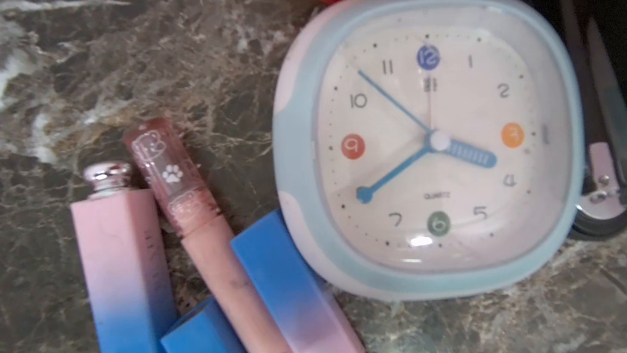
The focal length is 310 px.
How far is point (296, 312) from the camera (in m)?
0.11
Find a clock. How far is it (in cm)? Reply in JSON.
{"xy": [427, 122], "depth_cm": 10.0}
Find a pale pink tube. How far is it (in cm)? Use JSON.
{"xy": [168, 168], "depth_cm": 11.3}
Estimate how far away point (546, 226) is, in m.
0.10
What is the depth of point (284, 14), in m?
0.13
